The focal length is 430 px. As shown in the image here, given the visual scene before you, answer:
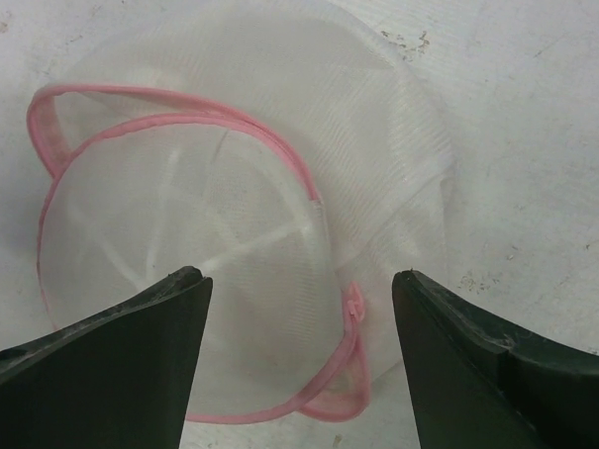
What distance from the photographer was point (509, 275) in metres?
0.20

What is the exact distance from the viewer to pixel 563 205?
0.20 m

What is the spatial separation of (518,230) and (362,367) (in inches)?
3.95

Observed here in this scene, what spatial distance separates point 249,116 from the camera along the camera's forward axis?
18.8 centimetres

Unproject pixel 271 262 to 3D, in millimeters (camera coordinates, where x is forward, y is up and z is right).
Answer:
(171, -15, -11)

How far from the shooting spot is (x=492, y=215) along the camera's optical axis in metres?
0.21

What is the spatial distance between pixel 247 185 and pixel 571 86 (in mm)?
170

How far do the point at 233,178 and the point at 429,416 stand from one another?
0.11 m

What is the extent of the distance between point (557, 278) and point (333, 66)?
14.5 centimetres

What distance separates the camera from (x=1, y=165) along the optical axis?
0.842 feet

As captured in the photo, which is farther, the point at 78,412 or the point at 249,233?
the point at 249,233

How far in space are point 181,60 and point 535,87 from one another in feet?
0.57

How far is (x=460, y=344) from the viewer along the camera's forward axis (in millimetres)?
88

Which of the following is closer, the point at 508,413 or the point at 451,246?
the point at 508,413

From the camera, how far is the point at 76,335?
84 mm

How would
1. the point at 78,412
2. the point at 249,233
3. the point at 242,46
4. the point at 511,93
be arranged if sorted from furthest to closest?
the point at 511,93 → the point at 242,46 → the point at 249,233 → the point at 78,412

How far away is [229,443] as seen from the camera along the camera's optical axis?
8.58 inches

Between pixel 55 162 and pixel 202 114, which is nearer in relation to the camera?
pixel 202 114

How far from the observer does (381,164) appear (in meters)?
0.18

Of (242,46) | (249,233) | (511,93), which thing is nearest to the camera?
(249,233)

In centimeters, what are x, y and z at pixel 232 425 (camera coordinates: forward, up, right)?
(21.9, -10.3, -3.4)

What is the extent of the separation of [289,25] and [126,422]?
171mm

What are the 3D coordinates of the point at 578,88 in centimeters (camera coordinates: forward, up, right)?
(21.0, 6.8, 13.9)
